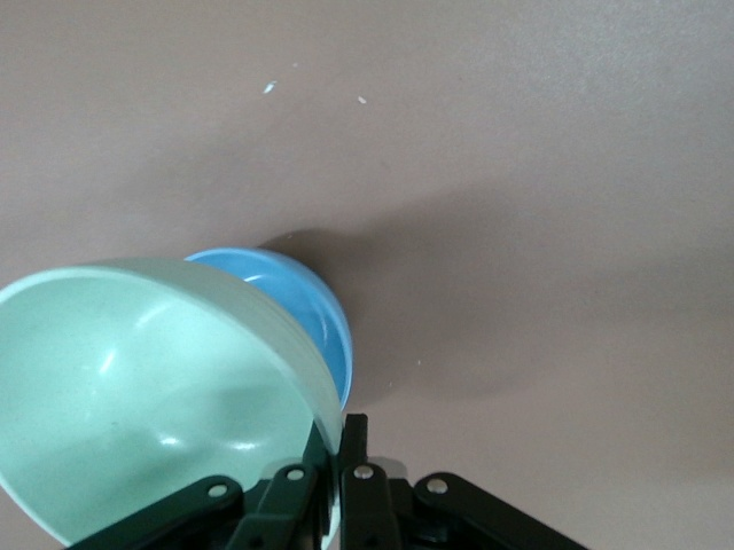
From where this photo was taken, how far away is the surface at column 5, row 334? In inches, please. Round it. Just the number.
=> 6
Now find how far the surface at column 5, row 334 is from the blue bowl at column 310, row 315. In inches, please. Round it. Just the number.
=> 6
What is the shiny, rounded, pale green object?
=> It is a pale green bowl.
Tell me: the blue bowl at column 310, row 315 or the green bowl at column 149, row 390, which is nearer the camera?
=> green bowl
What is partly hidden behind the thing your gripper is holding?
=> A blue bowl
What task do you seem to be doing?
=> Moving or stacking bowls
